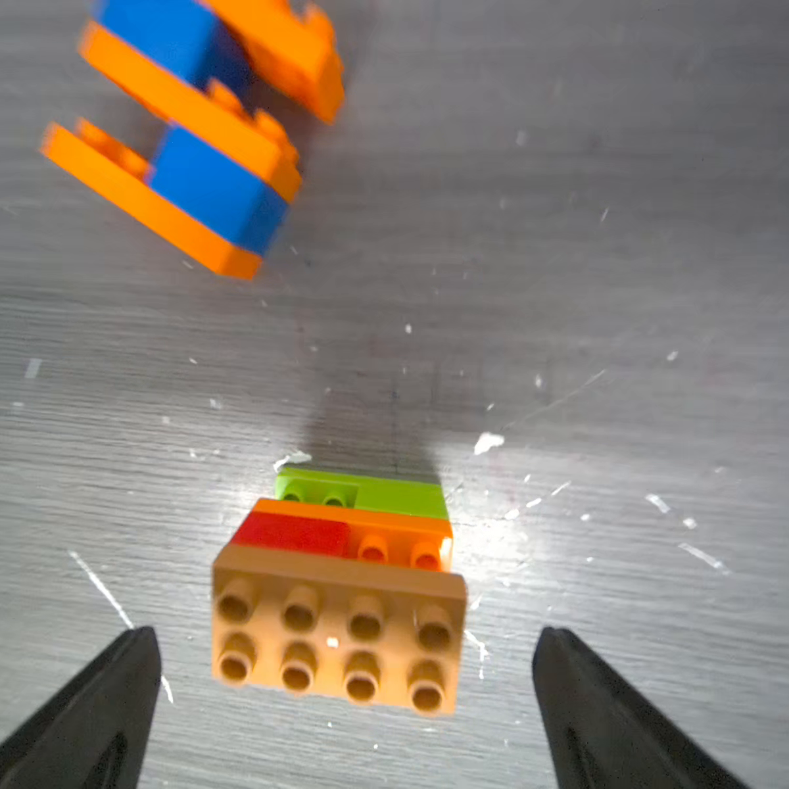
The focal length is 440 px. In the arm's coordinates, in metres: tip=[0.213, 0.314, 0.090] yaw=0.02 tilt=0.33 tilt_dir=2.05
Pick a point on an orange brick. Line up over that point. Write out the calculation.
Orange brick: at (323, 626)
Going straight down, the gripper lands at: (368, 620)
Error right in the picture ~ -0.011 m
Error up in the picture ~ -0.004 m
Picture right, in the arm's axes = (cos(yaw), sin(yaw)) = (cos(0.02), sin(0.02)) = (1.000, 0.020)
Picture up, in the arm's axes = (-sin(yaw), cos(yaw)) = (-0.020, 1.000)
Move = error right * picture right + error up * picture up = -0.011 * (1.000, 0.020) + (-0.004) * (-0.020, 1.000) = (-0.011, -0.004) m
Target = tip + move = (0.213, 0.314) + (-0.011, -0.004) = (0.202, 0.310) m
Length of the move = sqrt((-0.011)**2 + (-0.004)**2) = 0.012 m
Lined up already (within 0.02 m)? 0.012 < 0.02, so yes
